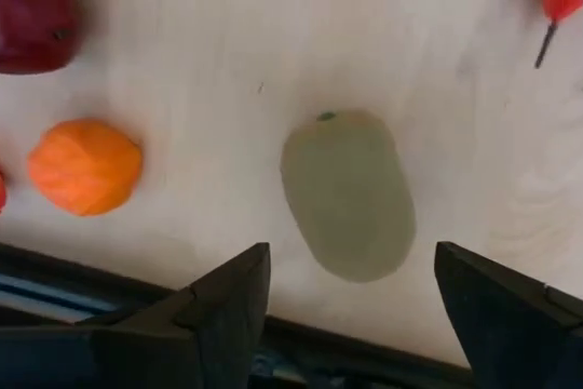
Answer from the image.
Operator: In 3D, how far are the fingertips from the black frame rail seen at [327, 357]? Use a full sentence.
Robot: The distance from the fingertips to the black frame rail seen at [327, 357] is 11.9 cm.
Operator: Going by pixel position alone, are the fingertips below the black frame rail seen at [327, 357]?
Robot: No.
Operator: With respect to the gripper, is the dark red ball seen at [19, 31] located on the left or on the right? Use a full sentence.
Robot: To line up with the dark red ball seen at [19, 31], the gripper must shift left.
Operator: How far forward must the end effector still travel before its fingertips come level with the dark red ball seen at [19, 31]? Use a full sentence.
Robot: Along the gripper's pointing direction, the dark red ball seen at [19, 31] lies ahead of the fingertips by 3.0 cm.
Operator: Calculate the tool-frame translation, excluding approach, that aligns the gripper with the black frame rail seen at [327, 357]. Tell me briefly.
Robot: Go 0.5 cm to the left and 10.3 cm down.
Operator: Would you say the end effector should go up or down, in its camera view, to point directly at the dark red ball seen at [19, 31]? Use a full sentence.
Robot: To aim directly at the dark red ball seen at [19, 31], the end effector must shift, in its own camera frame, up.
